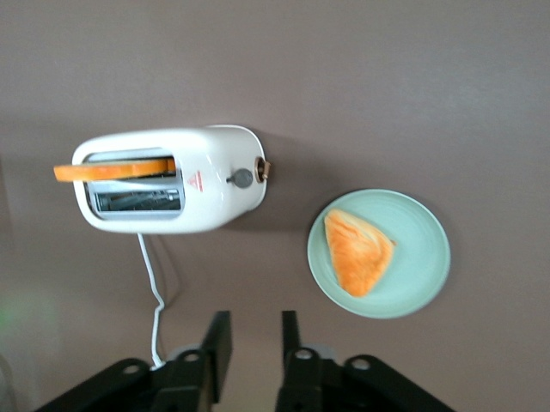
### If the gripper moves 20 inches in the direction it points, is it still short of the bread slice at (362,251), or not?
no

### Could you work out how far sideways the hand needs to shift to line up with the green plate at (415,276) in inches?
right by 8.3 inches

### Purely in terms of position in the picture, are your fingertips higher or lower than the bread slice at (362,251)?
lower

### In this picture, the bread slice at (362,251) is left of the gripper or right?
right

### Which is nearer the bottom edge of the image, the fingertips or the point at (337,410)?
the point at (337,410)

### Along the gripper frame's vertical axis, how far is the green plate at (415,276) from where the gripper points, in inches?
down by 3.7 inches

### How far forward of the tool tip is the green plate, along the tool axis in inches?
12.9 inches

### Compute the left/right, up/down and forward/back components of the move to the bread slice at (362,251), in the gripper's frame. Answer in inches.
right by 4.9 inches, down by 1.9 inches and forward by 11.9 inches

